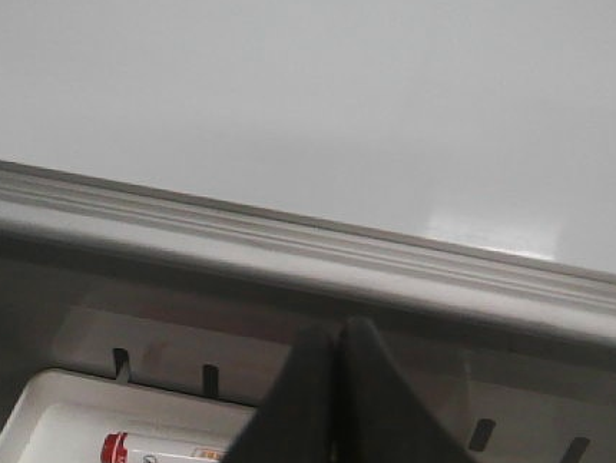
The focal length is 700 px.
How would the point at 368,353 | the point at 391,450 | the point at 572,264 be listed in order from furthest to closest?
the point at 572,264
the point at 368,353
the point at 391,450

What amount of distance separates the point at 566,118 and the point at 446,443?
0.599 feet

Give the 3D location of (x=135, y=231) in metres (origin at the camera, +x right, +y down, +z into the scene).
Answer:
(-0.055, 0.000, 0.228)

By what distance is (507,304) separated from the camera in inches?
8.79

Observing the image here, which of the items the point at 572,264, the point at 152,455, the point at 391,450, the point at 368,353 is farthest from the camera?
the point at 152,455

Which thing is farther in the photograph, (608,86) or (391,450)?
(608,86)

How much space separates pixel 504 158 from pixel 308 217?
0.223 feet

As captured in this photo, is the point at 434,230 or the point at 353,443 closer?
the point at 353,443

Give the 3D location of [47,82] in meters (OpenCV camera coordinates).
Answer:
(-0.084, -0.048, 0.229)

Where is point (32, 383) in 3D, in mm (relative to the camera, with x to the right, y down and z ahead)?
(-119, 65, 316)

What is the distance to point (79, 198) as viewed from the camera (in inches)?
8.86

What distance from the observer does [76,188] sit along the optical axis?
22.3 centimetres

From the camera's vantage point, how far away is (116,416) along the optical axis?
12.84 inches

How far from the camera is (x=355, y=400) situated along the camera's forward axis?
89 millimetres

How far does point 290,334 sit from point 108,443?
11.1cm

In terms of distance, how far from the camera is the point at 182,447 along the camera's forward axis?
12.58 inches

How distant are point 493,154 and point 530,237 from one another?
1.23 inches

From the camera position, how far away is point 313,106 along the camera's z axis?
231mm

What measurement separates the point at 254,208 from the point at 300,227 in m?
0.015

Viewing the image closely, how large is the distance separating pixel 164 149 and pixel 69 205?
3.6 centimetres

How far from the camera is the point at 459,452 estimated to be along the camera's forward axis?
78 millimetres

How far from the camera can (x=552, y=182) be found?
0.729ft
